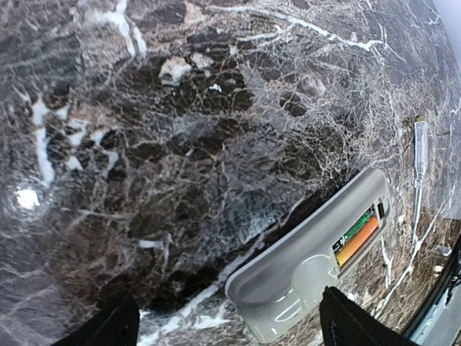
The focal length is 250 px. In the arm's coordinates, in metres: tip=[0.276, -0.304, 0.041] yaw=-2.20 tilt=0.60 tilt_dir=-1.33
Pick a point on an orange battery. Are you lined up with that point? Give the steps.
Orange battery: pixel (353, 245)
Going straight down, the gripper lands at: (208, 282)
Error right in the picture ≈ 0.087 m
Error up in the picture ≈ 0.010 m
Picture right, in the arm's axes = (cos(yaw), sin(yaw)) = (cos(-2.20), sin(-2.20)) = (-0.589, -0.808)
Picture up, in the arm's axes = (-sin(yaw), cos(yaw)) = (0.808, -0.589)
Move = error right * picture right + error up * picture up = 0.087 * (-0.589, -0.808) + 0.010 * (0.808, -0.589) = (-0.043, -0.076) m
Goal = tip + move = (0.276, -0.304) + (-0.043, -0.076) = (0.233, -0.380) m
Distance to move = sqrt((-0.043)^2 + (-0.076)^2) = 0.087 m
Lined up (within 0.02 m)? 0.087 >= 0.02, so no
